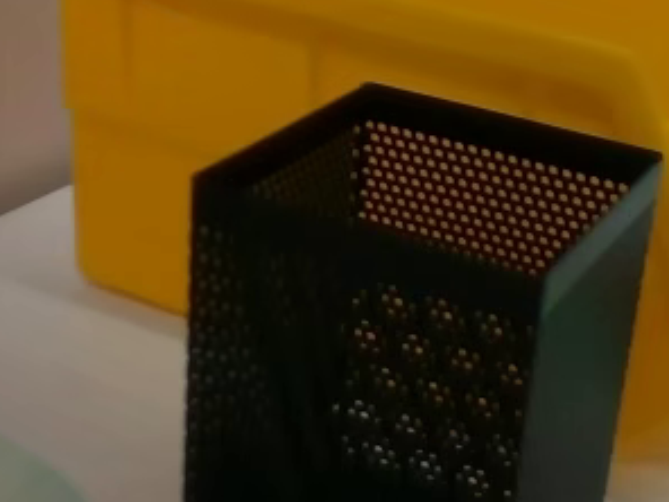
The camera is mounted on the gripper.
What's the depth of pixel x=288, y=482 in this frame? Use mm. 267mm
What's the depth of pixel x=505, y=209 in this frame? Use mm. 300mm
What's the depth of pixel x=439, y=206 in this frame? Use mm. 307mm
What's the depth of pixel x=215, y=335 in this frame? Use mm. 261mm
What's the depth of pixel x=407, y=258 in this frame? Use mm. 235mm
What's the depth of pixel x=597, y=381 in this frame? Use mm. 274mm
